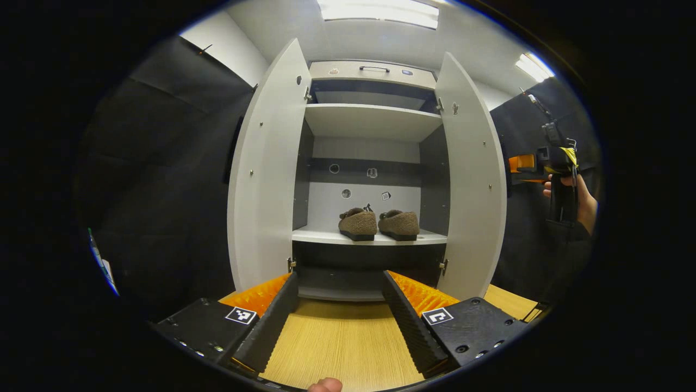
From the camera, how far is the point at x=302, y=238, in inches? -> 17
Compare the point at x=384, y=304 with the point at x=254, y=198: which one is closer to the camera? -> point at x=254, y=198
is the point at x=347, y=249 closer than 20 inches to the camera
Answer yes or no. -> No
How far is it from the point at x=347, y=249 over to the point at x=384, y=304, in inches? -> 12
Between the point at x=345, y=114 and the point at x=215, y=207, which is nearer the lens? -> point at x=345, y=114
